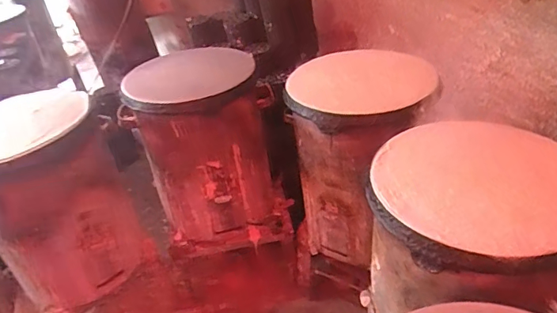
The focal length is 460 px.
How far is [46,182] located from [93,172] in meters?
0.109

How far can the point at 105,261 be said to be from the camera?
50.53 inches

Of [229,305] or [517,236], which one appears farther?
[229,305]

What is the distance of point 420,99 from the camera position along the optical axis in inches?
41.93

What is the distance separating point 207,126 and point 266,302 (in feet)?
2.260

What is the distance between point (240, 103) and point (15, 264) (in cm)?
73.7

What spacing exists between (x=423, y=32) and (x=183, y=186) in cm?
102.3

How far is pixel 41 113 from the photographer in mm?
1145

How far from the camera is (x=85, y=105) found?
3.694ft

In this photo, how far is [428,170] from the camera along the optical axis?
845 millimetres

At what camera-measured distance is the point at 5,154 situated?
1066 mm

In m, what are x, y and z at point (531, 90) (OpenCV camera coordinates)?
(0.806, -0.211, 1.462)

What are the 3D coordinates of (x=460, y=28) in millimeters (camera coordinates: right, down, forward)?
(621, -437, 1569)

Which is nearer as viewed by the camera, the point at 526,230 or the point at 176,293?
the point at 526,230

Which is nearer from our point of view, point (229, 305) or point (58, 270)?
point (58, 270)

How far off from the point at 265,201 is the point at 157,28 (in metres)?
1.602

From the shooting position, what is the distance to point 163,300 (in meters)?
1.629

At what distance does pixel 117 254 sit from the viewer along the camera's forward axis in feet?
4.266

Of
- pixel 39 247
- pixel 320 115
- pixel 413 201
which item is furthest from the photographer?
pixel 39 247

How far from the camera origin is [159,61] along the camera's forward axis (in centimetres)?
141.2

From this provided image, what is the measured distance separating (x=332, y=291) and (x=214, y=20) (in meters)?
1.094

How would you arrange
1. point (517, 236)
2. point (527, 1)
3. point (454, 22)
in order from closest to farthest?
1. point (517, 236)
2. point (527, 1)
3. point (454, 22)

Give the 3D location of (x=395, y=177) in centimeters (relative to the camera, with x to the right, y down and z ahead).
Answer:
(21.1, 3.8, 82.7)
